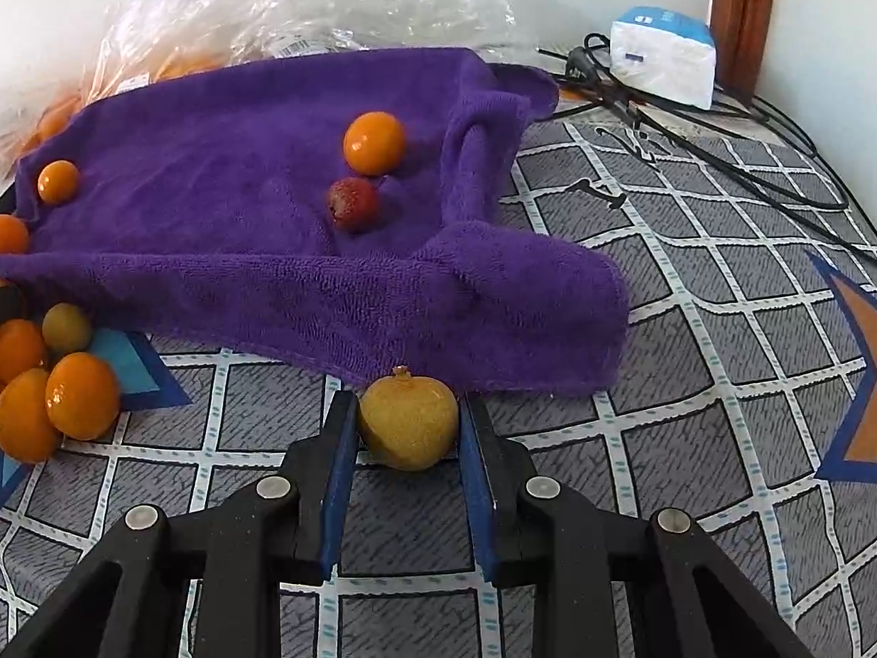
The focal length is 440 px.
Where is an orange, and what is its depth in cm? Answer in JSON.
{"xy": [373, 141], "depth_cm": 19.4}
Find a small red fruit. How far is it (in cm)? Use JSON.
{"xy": [353, 199], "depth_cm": 17.3}
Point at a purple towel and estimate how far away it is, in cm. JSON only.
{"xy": [195, 228], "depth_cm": 19.7}
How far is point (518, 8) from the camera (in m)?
0.304
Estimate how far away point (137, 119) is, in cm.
28.7
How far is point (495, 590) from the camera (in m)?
0.095
